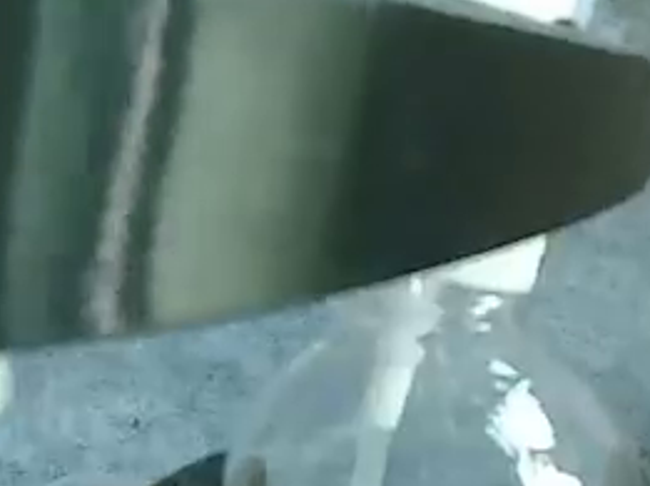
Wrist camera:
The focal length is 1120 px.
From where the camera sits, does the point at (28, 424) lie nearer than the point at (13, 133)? Nope
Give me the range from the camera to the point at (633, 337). Roughly 11.5 inches
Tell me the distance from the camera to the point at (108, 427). Roughly 11.1 inches
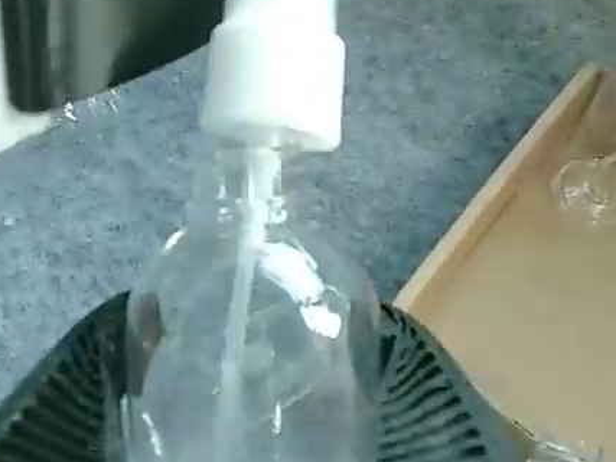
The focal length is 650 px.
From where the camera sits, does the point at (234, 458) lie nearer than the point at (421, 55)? Yep
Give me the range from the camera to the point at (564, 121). Roughly 10.8 inches
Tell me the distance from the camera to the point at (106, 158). Roughly 11.5 inches
